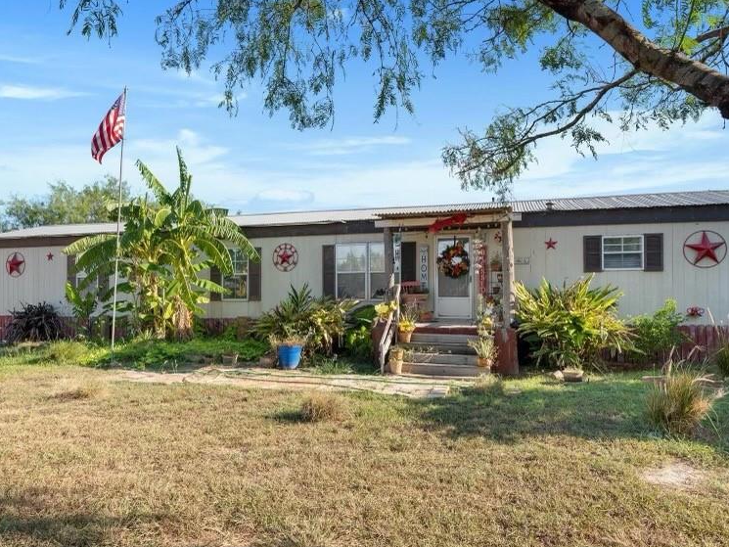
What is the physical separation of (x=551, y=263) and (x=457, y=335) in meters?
2.98

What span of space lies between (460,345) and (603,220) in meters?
4.21

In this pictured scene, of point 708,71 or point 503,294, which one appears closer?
point 708,71

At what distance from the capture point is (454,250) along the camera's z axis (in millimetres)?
13594

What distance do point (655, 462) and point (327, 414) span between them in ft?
10.9

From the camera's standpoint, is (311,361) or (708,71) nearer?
(708,71)

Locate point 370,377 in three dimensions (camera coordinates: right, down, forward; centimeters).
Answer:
(10, 178, 1008)

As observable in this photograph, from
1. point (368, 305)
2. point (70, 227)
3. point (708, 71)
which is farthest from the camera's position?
point (70, 227)

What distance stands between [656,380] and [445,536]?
496 centimetres

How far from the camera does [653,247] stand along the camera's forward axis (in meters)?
12.2

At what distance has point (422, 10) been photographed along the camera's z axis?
566 cm

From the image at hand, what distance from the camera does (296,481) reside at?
14.6 ft

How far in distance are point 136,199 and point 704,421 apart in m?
12.8

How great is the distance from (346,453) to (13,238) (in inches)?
616

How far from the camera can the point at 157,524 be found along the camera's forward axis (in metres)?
3.68

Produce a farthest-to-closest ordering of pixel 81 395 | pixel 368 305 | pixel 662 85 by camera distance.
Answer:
pixel 368 305
pixel 81 395
pixel 662 85

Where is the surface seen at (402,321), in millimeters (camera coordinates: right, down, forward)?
(762, 959, 11685)

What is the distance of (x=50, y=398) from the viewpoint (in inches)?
314

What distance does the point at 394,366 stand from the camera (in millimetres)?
10712

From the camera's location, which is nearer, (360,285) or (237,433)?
(237,433)

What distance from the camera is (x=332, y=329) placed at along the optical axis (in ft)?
40.3

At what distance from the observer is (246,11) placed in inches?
209

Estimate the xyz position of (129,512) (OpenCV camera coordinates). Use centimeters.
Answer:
(-154, 156, 385)
